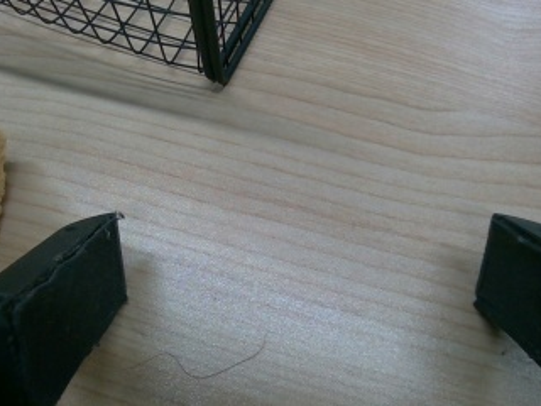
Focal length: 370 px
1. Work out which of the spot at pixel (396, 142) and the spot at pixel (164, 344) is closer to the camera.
The spot at pixel (164, 344).
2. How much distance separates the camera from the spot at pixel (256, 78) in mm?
129 mm.
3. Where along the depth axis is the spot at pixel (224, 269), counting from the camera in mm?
98 mm.
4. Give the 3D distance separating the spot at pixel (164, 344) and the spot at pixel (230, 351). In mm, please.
16 mm.
